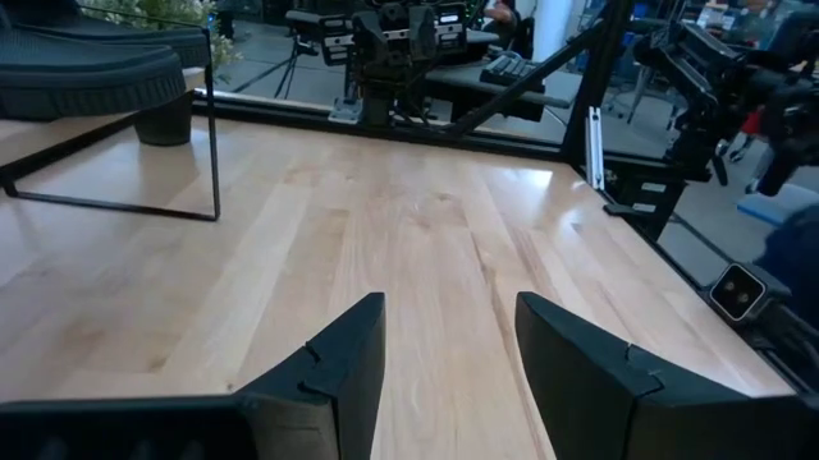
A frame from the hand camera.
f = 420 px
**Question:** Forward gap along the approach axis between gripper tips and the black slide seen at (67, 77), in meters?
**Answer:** About 0.105 meters, forward only.

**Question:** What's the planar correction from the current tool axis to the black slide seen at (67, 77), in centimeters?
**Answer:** Shift 17.0 centimeters left and 5.9 centimeters up.

